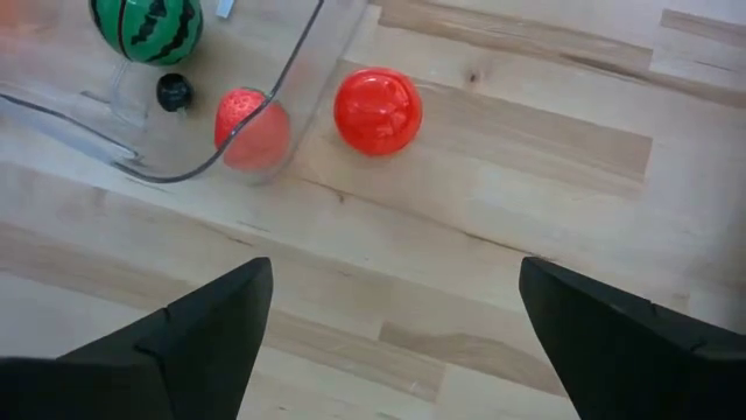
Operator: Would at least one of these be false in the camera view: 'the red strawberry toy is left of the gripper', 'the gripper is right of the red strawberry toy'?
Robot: No.
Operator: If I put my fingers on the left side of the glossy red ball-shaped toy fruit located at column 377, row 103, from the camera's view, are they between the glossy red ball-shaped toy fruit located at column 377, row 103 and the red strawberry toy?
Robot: Yes.
